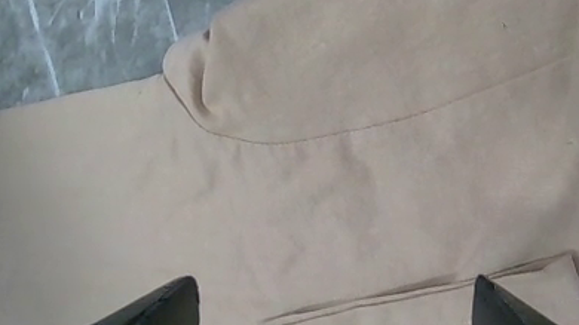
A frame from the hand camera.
Left or right: which way must the jaws travel to line up with the tan cloth at (438, 104)? -> right
How far ahead, along the approach direction, is the tan cloth at (438, 104) from the gripper fingers? Give it in mm. Digits only. -> 95
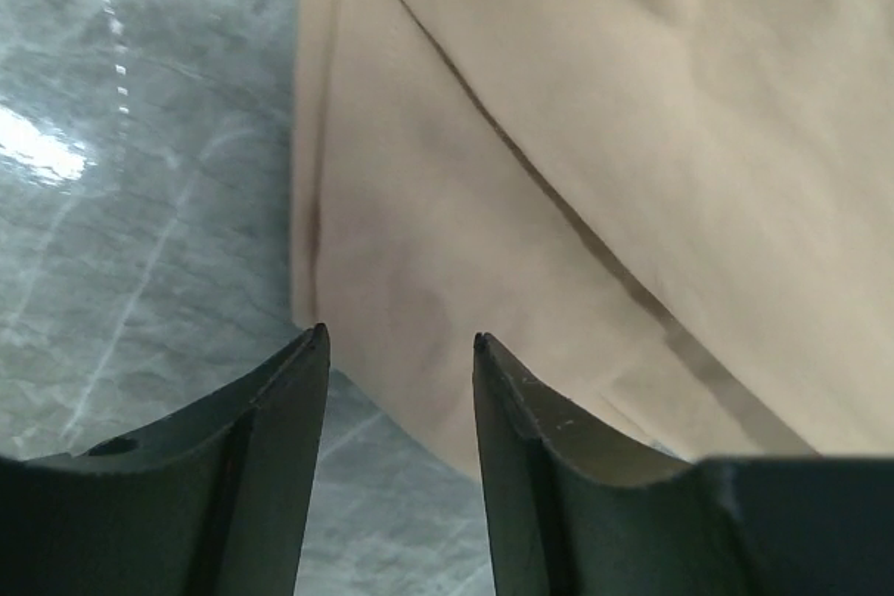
Left or right: which way must the jaws travel to line up with the tan cloth at (524, 86)? -> right
How far ahead, along the approach direction, is the tan cloth at (524, 86) from the gripper fingers? Give it in mm. Digits only. -> 63
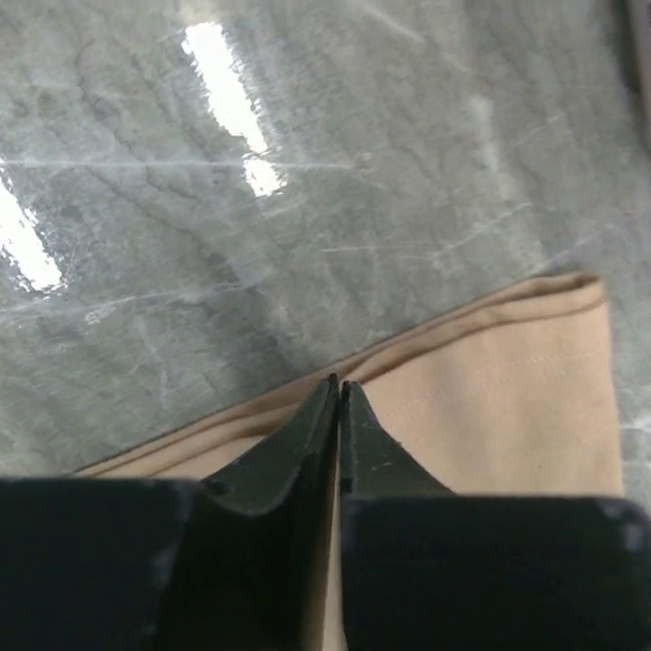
Left or right: which way must the jaws travel to line up with the tan cloth at (494, 392)? -> right
How far ahead, along the approach direction, is the tan cloth at (494, 392) from the gripper fingers? Give it in mm. Digits only. -> 21
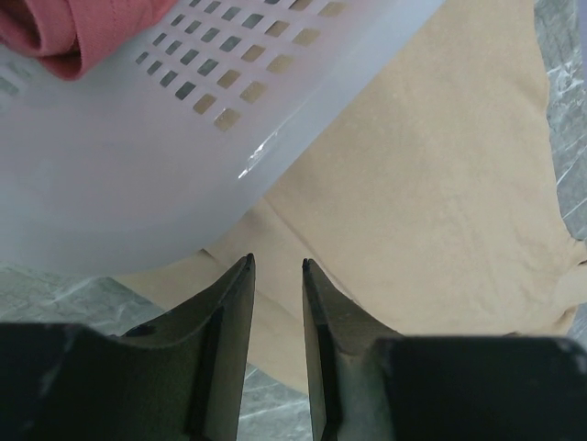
Left or right: which way must the jaws travel to line up with the tan fabric at (423, 202)? -> right
How far ahead, along the approach direction, is the tan fabric at (423, 202) from the gripper fingers? Give it in mm. Digits only. -> 116
